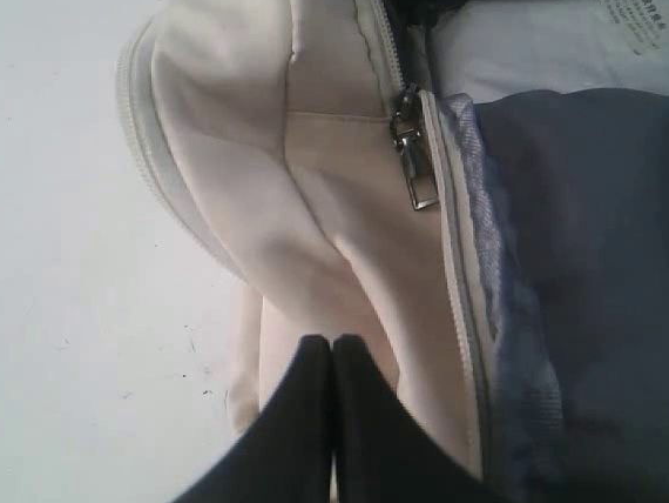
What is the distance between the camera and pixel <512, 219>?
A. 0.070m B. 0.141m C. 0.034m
B
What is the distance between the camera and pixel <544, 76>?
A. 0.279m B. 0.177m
A
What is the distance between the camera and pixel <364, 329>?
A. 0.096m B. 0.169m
B
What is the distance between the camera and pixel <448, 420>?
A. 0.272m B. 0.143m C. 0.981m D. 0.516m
B
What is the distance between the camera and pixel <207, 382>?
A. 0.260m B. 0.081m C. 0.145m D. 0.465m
A
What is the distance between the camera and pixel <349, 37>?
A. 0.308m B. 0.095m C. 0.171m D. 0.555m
C
